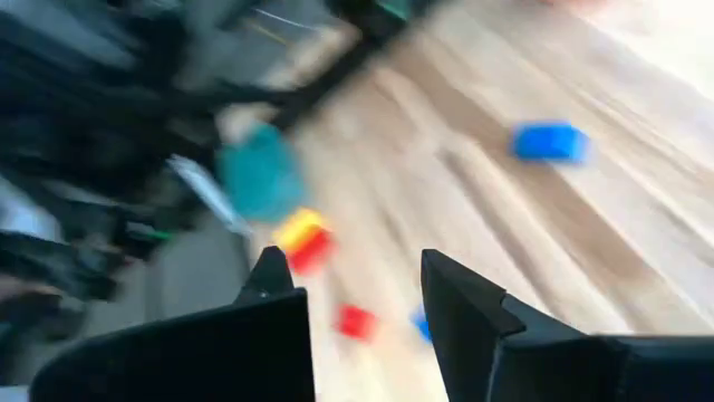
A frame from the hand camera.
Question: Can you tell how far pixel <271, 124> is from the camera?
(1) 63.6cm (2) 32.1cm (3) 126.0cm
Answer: 1

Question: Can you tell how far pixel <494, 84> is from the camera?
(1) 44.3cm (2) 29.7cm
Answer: 1

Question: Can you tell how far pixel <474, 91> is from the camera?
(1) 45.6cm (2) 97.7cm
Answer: 1

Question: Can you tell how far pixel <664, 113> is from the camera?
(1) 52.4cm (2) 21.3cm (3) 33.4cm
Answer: 3

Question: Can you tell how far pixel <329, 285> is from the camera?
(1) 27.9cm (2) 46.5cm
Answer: 2

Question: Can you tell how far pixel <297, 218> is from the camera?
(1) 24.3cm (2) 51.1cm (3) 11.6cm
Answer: 2

